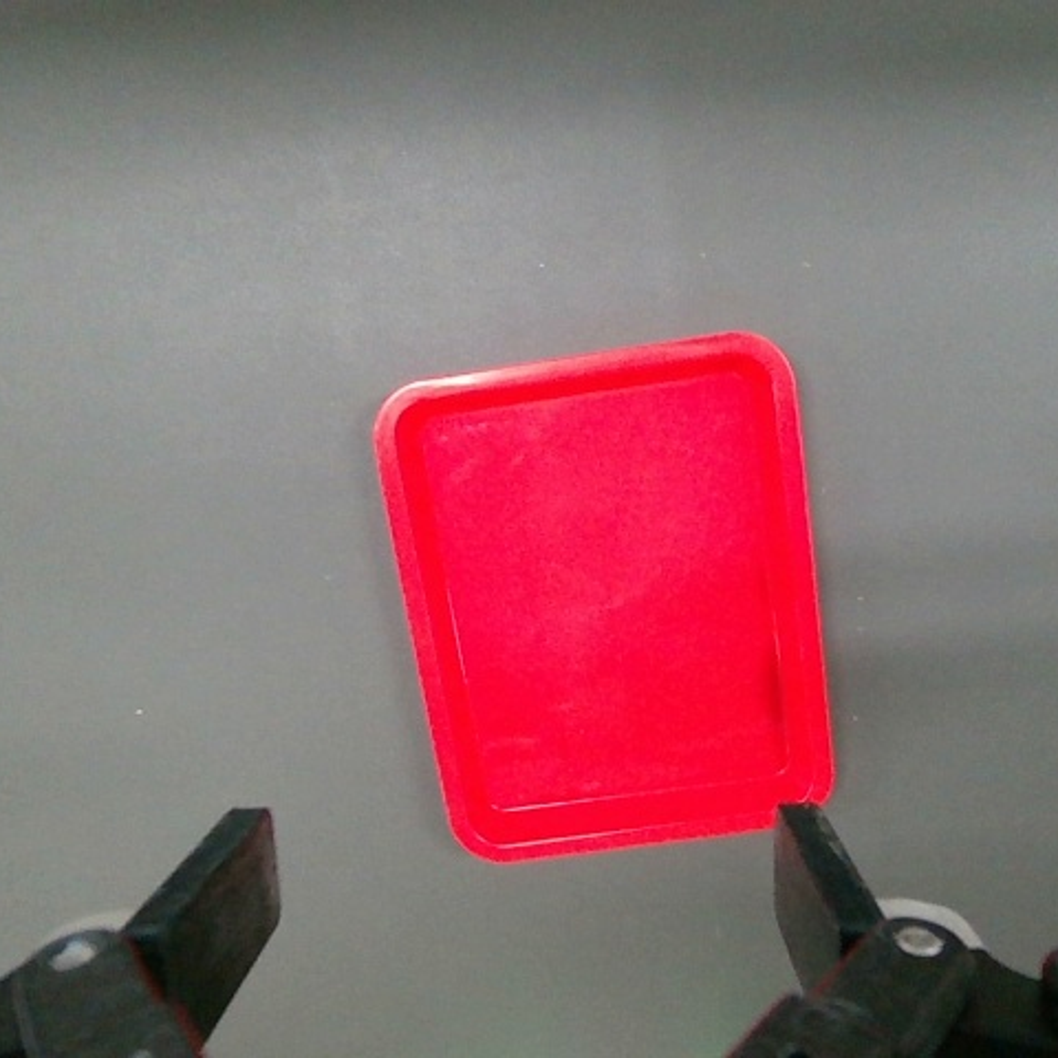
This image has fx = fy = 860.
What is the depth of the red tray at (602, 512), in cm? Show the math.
Physical size ≈ 33.3 cm
Edge pixels: (577, 357), (647, 839)
Size in pixels = √((647 - 577)² + (839 - 357)²) = 487 px
Depth = focal length × physical size / size in pixels = 860 × 33.3 / 487 = 58.8 cm
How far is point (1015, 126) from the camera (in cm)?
52.6
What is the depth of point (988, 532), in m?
0.575
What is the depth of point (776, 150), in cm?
53.0
